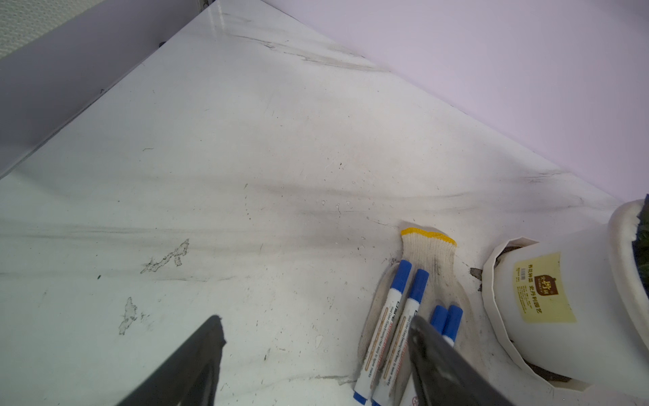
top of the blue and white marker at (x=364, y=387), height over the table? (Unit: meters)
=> 0.018 metres
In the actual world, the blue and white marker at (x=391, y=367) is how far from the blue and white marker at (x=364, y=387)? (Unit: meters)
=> 0.033 metres
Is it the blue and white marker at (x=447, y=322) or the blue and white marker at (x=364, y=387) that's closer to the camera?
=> The blue and white marker at (x=364, y=387)
